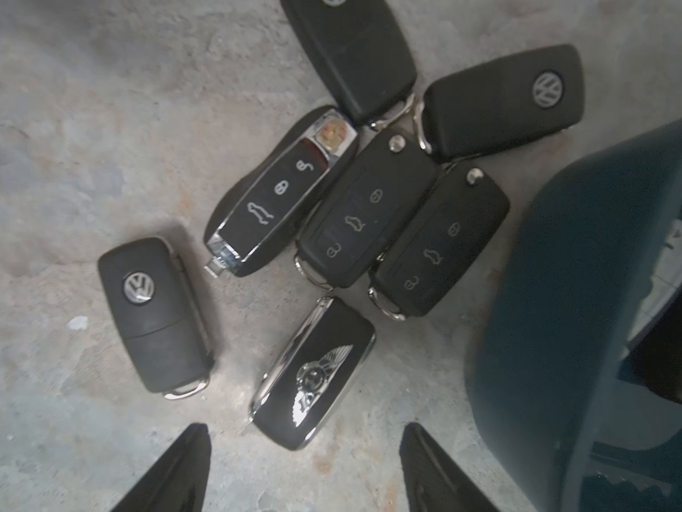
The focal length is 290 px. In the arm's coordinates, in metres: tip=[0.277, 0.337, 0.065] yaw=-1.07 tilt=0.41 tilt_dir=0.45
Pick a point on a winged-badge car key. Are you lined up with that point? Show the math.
Winged-badge car key: pixel (313, 377)
Spot straight below the gripper: (304, 384)
Error right in the picture ≈ 0.004 m
Error up in the picture ≈ 0.003 m
Picture right, in the arm's axes = (cos(yaw), sin(yaw)) = (cos(-1.07), sin(-1.07)) = (0.480, -0.877)
Picture up, in the arm's axes = (-sin(yaw), cos(yaw)) = (0.877, 0.480)
Move = error right × picture right + error up × picture up = 0.004 × (0.480, -0.877) + 0.003 × (0.877, 0.480) = (0.005, -0.002) m
Goal = tip + move = (0.277, 0.337) + (0.005, -0.002) = (0.282, 0.335) m
Distance to move = √(0.005² + (-0.002)²) = 0.005 m
Lined up (within 0.02 m)? 0.005 < 0.02, so yes
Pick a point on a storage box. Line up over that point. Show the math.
Storage box: pixel (570, 311)
Spot straight below the gripper: (304, 384)
Error right in the picture ≈ 0.082 m
Error up in the picture ≈ 0.039 m
Picture right, in the arm's axes = (cos(yaw), sin(yaw)) = (cos(-1.07), sin(-1.07)) = (0.480, -0.877)
Picture up, in the arm's axes = (-sin(yaw), cos(yaw)) = (0.877, 0.480)
Move = error right × picture right + error up × picture up = 0.082 × (0.480, -0.877) + 0.039 × (0.877, 0.480) = (0.074, -0.053) m
Goal = tip + move = (0.277, 0.337) + (0.074, -0.053) = (0.351, 0.284) m
Distance to move = √(0.074² + (-0.053)²) = 0.091 m
Lined up before moving (within 0.02 m)? 0.091 ≥ 0.02, so no
